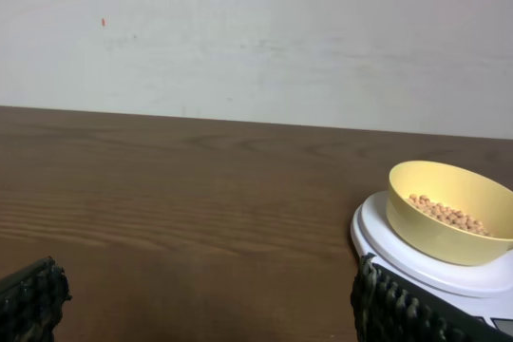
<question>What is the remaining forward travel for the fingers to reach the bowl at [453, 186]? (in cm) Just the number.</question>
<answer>21.5</answer>
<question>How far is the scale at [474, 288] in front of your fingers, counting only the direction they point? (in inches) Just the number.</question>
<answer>4.7</answer>
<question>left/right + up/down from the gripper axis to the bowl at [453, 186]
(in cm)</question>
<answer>25.7 to the right, then 8.5 down</answer>
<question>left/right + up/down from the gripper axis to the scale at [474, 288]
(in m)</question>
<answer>0.223 to the right, then 0.131 down</answer>
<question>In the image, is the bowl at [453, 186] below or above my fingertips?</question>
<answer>above</answer>
